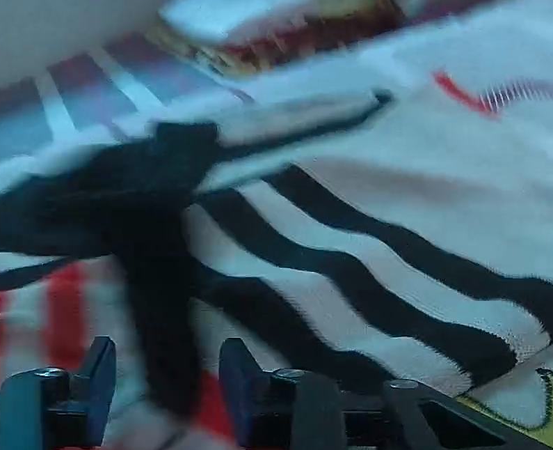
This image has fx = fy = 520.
[request] how far between pixel (x=219, y=140) and pixel (x=178, y=149)
In millimeters, please.
[reply] Taking depth into account, pixel (x=219, y=140) and pixel (x=178, y=149) are 28 mm apart.
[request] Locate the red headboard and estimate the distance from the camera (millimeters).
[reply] No red headboard in view, so I can't say.
[request] I want to know how far pixel (x=455, y=138) is from the camera. In millimeters, please.
[reply] Pixel (x=455, y=138) sits 298 mm from the camera.
[request] ok so pixel (x=343, y=163) and the small white garment near (x=377, y=246), which one is further away from the camera in this shot
[reply] Of the pair pixel (x=343, y=163) and the small white garment near (x=377, y=246), the one farther out is pixel (x=343, y=163).
